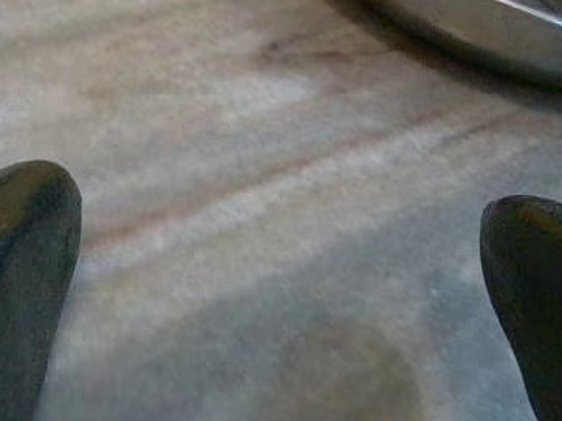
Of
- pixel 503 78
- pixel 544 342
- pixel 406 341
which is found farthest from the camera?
pixel 503 78

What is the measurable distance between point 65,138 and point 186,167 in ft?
0.084

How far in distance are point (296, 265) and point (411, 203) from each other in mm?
37

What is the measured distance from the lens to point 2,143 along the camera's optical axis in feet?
0.394

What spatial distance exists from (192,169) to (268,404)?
0.052m

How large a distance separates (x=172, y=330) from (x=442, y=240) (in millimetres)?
65

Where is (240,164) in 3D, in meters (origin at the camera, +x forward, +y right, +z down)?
(0.136, -0.009, -0.010)

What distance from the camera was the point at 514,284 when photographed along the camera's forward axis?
0.095 metres

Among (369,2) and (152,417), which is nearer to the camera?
(152,417)

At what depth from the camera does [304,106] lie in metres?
0.158

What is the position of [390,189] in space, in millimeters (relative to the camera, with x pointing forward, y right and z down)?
(146, 25, -5)

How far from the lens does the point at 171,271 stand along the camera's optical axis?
0.368 feet

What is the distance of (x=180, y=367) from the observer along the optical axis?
0.331ft

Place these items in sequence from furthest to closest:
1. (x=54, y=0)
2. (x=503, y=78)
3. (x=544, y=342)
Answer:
1. (x=503, y=78)
2. (x=54, y=0)
3. (x=544, y=342)

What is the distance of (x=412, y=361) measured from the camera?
0.381ft

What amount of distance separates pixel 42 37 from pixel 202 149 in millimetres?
50

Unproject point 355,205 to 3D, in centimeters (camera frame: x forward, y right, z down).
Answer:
(13.8, 1.6, -0.1)

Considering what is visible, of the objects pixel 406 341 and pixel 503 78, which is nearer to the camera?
pixel 406 341

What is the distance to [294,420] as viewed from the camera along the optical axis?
4.00 inches

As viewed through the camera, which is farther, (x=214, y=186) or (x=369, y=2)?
(x=369, y=2)

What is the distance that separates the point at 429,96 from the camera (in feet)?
0.583

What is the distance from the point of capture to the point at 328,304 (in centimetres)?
11.9

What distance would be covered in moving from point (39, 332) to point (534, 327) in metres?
0.067
